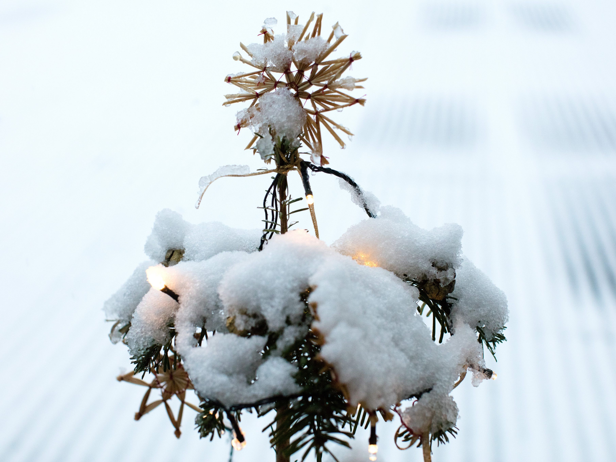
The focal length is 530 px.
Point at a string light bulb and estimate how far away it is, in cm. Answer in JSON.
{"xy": [236, 434], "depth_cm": 34.3}
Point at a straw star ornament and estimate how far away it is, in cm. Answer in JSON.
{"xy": [295, 85], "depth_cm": 40.6}
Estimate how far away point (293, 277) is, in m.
0.334
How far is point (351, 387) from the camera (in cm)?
29.3
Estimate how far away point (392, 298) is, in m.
0.354
